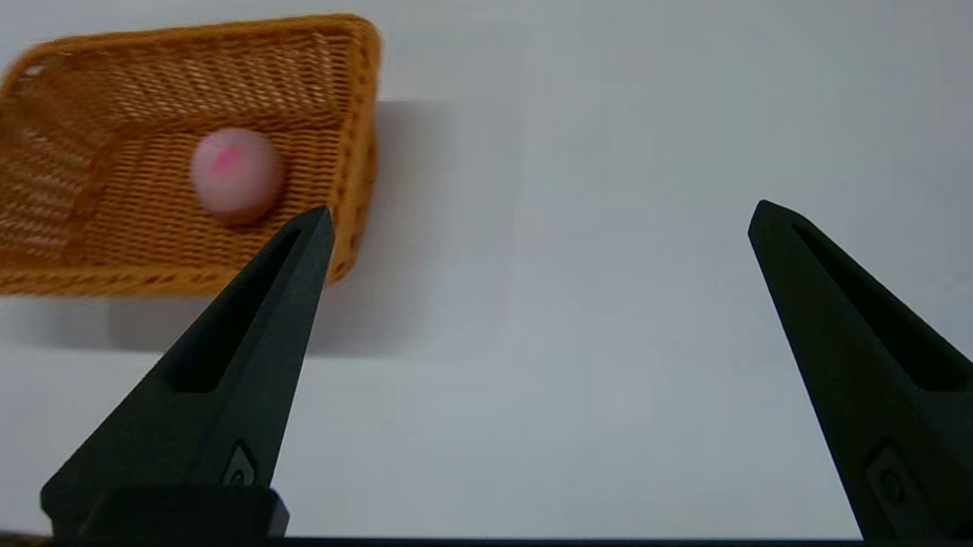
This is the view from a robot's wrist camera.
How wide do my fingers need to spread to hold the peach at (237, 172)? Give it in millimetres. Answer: Around 63 millimetres across.
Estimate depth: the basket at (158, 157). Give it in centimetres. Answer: Depth: 44.4 centimetres.
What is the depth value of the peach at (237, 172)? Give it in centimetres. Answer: It's about 36.5 centimetres away.
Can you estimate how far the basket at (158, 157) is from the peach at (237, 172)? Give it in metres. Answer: Just about 0.130 metres.
